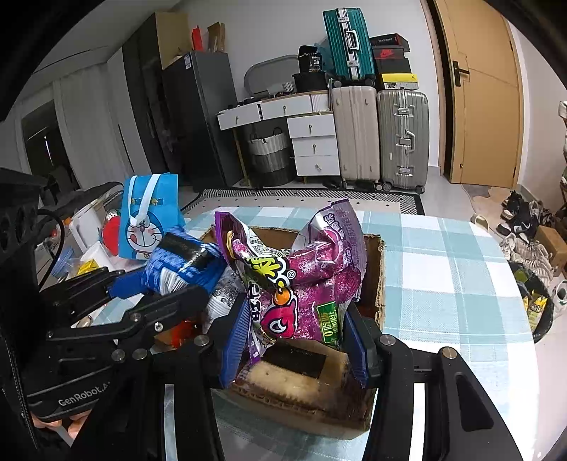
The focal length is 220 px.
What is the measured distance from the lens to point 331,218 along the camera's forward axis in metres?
0.117

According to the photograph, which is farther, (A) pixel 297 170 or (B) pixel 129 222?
(A) pixel 297 170

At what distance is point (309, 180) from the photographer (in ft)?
6.605

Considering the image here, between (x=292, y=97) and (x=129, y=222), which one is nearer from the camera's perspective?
(x=129, y=222)

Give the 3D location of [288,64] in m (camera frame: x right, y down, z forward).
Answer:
(-0.047, -1.807, 1.623)

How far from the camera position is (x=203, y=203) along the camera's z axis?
208.7cm

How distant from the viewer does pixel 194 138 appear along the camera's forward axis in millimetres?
1971

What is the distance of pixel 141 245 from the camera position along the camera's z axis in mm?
568

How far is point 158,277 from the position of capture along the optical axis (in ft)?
0.455

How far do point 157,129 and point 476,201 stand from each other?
364.3cm

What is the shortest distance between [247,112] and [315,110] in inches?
24.66

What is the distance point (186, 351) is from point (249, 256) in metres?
0.060

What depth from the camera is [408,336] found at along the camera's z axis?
22.1cm

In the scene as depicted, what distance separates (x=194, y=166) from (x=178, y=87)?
3.251 ft

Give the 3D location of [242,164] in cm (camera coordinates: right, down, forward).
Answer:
(-53.7, -85.9, 215.4)

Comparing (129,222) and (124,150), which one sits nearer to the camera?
(129,222)

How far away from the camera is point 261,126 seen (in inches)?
75.49

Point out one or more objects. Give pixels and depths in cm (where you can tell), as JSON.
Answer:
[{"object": "bin", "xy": [535, 301]}, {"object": "purple snack bag", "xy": [305, 284], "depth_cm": 11.3}, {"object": "blue bag", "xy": [184, 266], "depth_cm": 14.7}]
